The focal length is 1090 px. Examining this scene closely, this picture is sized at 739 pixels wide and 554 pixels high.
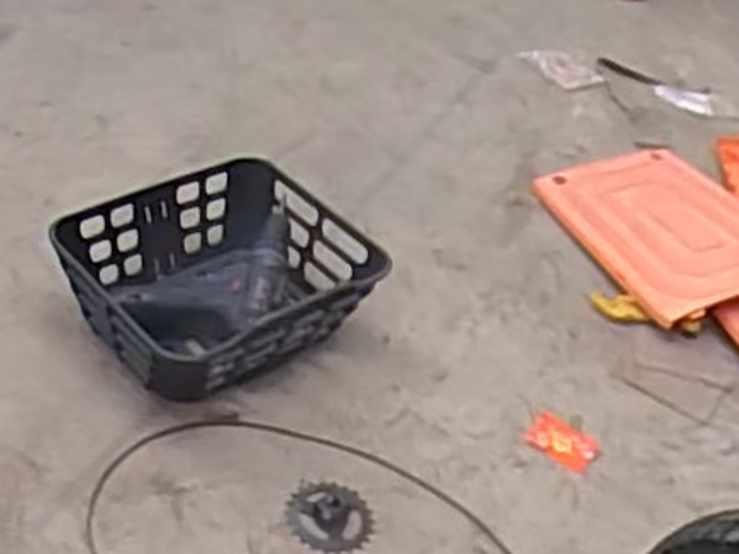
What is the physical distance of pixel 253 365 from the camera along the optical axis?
3.850 feet

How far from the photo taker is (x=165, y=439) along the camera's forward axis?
1122mm

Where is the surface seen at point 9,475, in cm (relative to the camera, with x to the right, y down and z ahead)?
(-35.1, 19.5, 103.7)

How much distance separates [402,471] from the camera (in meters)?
1.156

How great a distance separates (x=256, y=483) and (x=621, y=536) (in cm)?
37.0

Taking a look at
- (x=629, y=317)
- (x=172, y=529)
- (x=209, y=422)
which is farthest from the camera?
(x=629, y=317)

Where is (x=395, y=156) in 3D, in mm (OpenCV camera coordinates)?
(37, -178, 1642)

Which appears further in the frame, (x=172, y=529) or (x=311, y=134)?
(x=311, y=134)

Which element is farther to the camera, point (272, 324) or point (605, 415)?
point (605, 415)

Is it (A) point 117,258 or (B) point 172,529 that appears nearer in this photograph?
(B) point 172,529

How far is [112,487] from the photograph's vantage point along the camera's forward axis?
1.061 meters

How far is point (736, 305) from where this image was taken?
140.6 cm

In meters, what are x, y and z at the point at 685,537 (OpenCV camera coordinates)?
(0.212, 0.177, 0.782)

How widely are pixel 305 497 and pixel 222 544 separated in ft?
0.335

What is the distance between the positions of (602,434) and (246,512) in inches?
16.81

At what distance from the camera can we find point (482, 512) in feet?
3.736

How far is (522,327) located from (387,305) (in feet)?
0.573

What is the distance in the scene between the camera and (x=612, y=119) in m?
1.798

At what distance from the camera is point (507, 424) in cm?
124.1

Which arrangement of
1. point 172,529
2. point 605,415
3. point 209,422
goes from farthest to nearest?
point 605,415, point 209,422, point 172,529

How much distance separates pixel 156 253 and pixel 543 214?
0.556 meters

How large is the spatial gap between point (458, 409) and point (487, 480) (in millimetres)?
99

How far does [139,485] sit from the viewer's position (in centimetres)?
107.4
